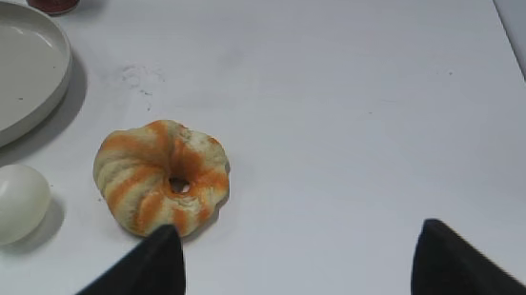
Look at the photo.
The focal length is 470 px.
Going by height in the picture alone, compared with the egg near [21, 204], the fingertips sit lower.
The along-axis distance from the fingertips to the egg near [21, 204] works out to 20.4 centimetres.
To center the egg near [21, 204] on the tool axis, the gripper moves 20.0 centimetres to the left and 9.5 centimetres down.
